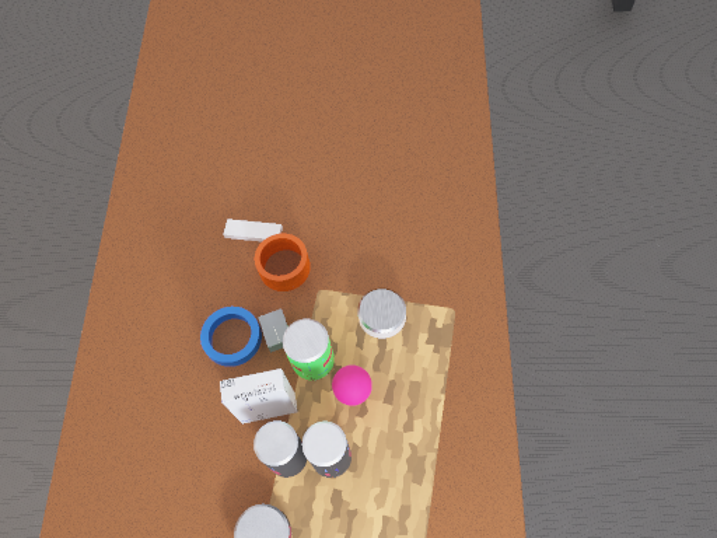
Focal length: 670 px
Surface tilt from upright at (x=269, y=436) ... 89°
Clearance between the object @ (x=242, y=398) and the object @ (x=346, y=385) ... 0.066 metres
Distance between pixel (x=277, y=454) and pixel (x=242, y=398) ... 0.098 metres
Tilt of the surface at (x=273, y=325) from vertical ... 90°
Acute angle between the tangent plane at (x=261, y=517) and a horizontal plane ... 0°
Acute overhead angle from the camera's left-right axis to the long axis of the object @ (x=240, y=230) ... 8°
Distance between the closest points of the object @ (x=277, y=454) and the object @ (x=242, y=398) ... 0.037 metres
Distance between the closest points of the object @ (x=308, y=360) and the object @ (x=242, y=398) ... 0.028 metres
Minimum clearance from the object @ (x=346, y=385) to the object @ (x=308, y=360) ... 0.019 metres
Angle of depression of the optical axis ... 64°
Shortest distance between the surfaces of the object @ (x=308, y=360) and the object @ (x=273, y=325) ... 0.010 metres
